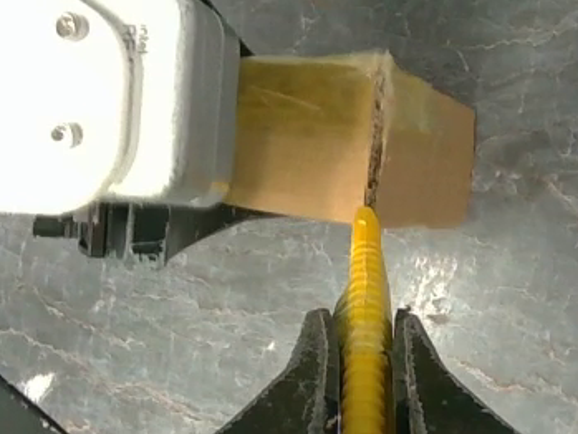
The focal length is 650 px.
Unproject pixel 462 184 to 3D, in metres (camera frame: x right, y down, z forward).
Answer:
(0.074, -0.014, 0.271)

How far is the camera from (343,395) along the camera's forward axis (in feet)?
0.357

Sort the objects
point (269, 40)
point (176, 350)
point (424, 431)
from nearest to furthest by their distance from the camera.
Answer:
1. point (424, 431)
2. point (269, 40)
3. point (176, 350)

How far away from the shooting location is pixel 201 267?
1.185 ft

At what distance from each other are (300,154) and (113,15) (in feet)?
0.322

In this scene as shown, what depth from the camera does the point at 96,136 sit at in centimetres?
12.5

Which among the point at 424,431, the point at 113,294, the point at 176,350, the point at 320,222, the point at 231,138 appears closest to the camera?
the point at 424,431

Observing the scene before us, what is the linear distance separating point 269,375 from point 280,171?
0.488 feet

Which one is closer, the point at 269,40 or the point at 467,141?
the point at 467,141

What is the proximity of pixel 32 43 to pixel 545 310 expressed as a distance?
213 millimetres

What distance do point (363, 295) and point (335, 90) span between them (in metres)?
0.087

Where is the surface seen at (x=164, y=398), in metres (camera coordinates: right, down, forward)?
(-0.069, 0.103, 0.373)

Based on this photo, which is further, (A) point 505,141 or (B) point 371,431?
(A) point 505,141

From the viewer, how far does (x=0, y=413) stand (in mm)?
450

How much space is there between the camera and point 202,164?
0.135 meters

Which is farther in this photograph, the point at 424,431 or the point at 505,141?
the point at 505,141

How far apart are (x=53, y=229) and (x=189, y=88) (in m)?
0.147

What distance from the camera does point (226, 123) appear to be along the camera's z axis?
0.144m

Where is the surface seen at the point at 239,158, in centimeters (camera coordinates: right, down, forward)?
(-1.7, -2.0, 23.1)

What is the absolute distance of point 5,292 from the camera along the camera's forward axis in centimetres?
45.4

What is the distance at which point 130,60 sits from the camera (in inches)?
4.99

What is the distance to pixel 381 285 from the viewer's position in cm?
15.2

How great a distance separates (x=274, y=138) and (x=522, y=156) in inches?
4.41
